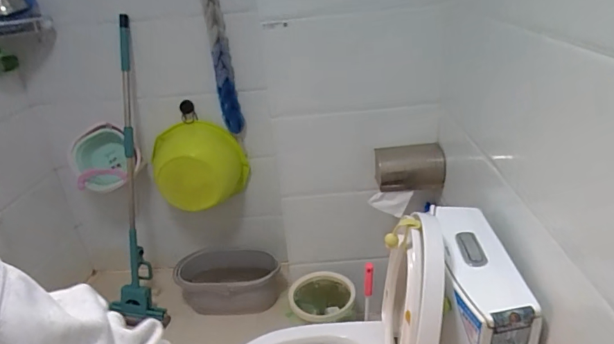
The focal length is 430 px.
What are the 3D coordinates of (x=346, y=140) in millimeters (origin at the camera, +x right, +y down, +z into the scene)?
(132, -106, 1416)

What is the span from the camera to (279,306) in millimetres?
1740

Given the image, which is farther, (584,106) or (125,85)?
(125,85)

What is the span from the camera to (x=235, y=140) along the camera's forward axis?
5.547ft

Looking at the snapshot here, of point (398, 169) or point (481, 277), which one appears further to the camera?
point (398, 169)

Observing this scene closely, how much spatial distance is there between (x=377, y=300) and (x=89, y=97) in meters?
1.410

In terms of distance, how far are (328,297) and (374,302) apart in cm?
29.7

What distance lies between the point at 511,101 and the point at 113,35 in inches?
55.19

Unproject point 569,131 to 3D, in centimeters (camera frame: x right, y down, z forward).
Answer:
(78.9, -12.1, 128.3)

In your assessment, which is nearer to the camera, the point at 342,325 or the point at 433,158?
the point at 342,325

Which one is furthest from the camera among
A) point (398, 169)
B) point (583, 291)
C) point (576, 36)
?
point (398, 169)

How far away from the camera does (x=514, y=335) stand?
711mm

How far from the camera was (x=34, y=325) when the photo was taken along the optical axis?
23.8 centimetres

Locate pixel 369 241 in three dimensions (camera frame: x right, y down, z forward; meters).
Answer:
(0.224, 0.248, 1.522)

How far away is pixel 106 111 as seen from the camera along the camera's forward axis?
5.539ft

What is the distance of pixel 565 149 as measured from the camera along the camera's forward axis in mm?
1321

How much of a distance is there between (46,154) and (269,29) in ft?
3.925

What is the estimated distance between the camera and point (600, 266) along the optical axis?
2.794 ft

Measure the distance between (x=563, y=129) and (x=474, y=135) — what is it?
0.270 m

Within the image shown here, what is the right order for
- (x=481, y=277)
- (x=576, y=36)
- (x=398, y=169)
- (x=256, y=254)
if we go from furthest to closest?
(x=256, y=254), (x=398, y=169), (x=576, y=36), (x=481, y=277)

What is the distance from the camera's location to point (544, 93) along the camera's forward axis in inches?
47.28

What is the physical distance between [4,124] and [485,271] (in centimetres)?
194.8

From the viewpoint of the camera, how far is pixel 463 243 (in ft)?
2.807
